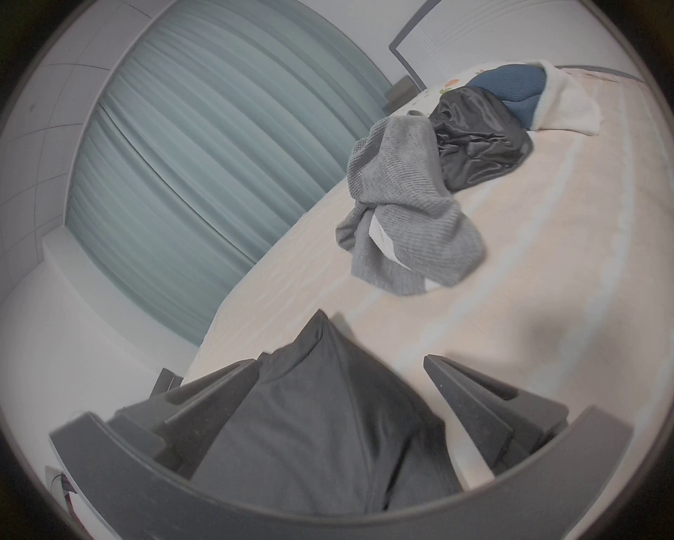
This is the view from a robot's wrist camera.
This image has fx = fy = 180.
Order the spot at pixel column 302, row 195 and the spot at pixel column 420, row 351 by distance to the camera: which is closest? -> spot at pixel column 420, row 351
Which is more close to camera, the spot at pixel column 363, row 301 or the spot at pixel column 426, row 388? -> spot at pixel column 426, row 388
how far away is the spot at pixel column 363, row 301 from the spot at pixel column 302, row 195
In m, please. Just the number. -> 1.220
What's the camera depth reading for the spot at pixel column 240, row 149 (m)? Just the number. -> 1.023
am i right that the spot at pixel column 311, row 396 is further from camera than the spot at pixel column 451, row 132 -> no
